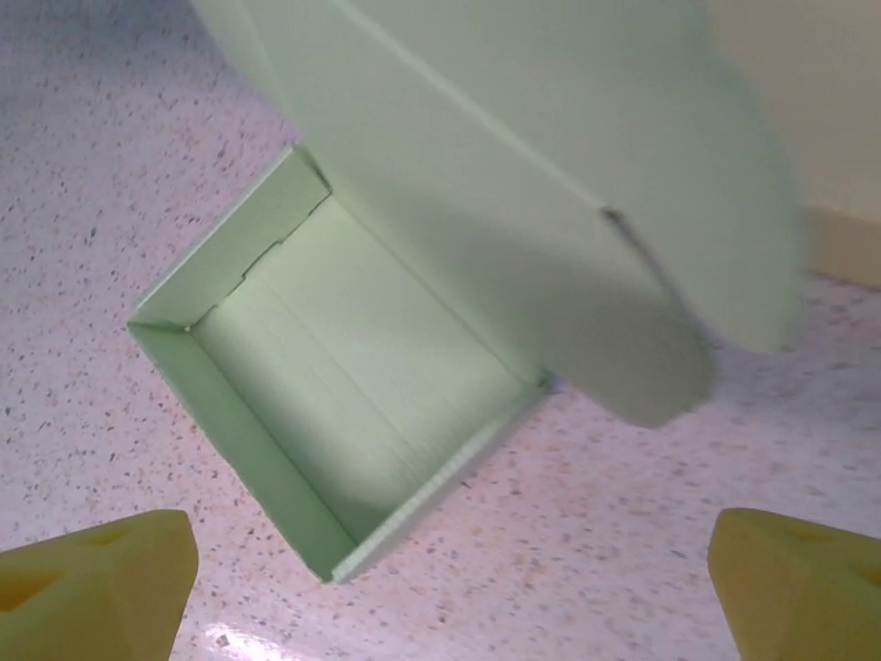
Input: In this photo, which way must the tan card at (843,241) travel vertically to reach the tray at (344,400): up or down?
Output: Down
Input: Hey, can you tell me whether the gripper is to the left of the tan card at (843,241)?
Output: Yes
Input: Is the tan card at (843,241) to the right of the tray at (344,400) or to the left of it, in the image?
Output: Right
